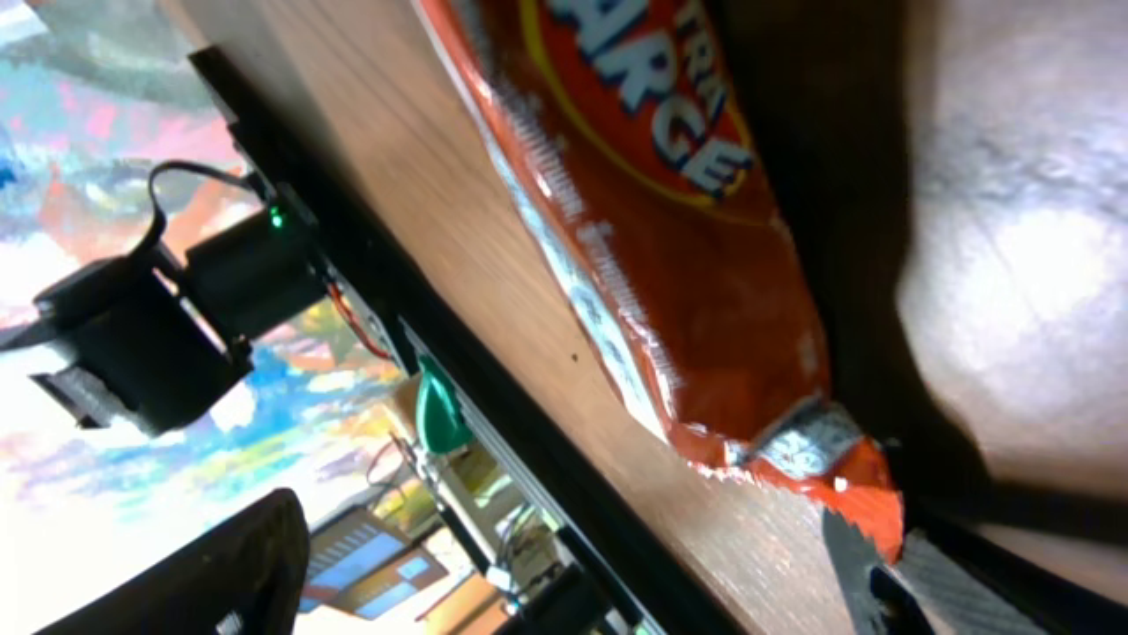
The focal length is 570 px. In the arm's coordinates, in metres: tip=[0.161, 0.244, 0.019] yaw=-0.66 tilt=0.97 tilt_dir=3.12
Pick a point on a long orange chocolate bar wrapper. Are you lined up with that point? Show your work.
Long orange chocolate bar wrapper: at (593, 85)
Going straight down, the gripper lands at: (718, 386)
Offset right in the image ~ -0.021 m
Offset up in the image ~ 0.060 m
Image right, in the arm's axes = (cos(yaw), sin(yaw)) = (cos(-0.66), sin(-0.66)) = (0.790, -0.613)
Image up, in the arm's axes = (-sin(yaw), cos(yaw)) = (0.613, 0.790)
Move = offset right * image right + offset up * image up = -0.021 * (0.790, -0.613) + 0.060 * (0.613, 0.790) = (0.020, 0.060) m
New position = tip + move = (0.161, 0.244) + (0.020, 0.060) = (0.181, 0.304) m
Length of the move = sqrt(0.020**2 + 0.060**2) = 0.063 m
Lined up (within 0.02 m)? 0.063 >= 0.02, so no
